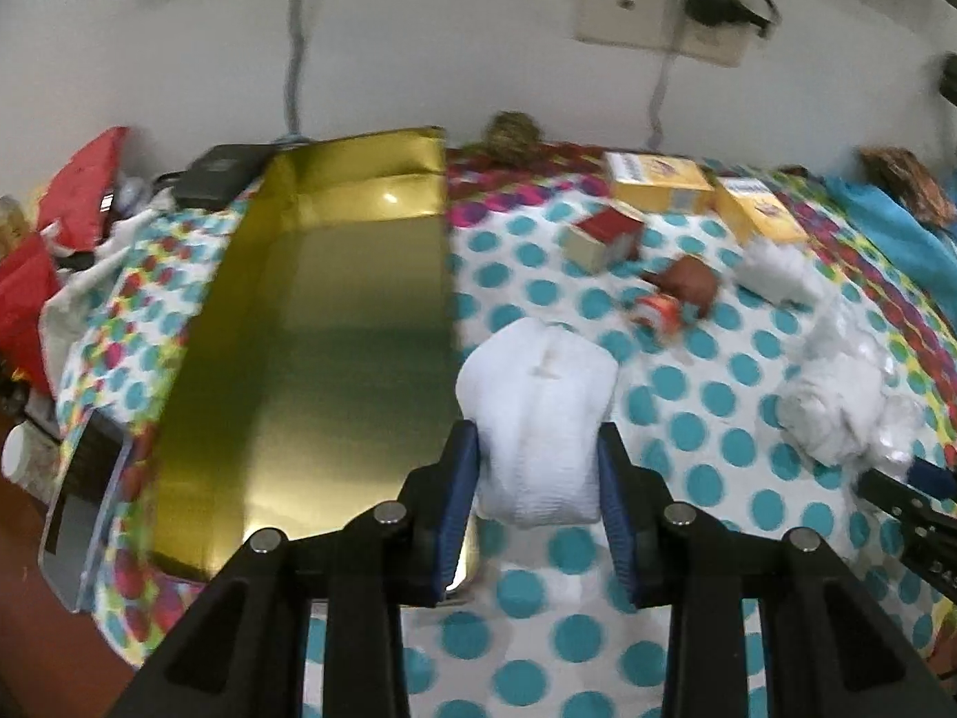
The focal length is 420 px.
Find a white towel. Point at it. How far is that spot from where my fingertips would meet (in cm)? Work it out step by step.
Where the fingertips would meet: at (533, 428), depth ≈ 13.1 cm
White towel: at (534, 388), depth ≈ 11.2 cm
Ahead = object depth - fingertip depth = 11.2 - 13.1 = -1.9 cm
Right of the fingertips ≈ 0.0 cm
Down from the fingertips ≈ -1.6 cm
Total distance = sqrt(ahead^2 + right^2 + down^2) = sqrt((-1.9)^2 + 0.0^2 + (-1.6)^2) = 2.5 cm
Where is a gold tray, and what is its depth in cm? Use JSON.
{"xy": [313, 388], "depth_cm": 21.9}
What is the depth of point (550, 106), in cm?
39.0
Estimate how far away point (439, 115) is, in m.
0.394
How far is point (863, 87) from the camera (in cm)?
32.8
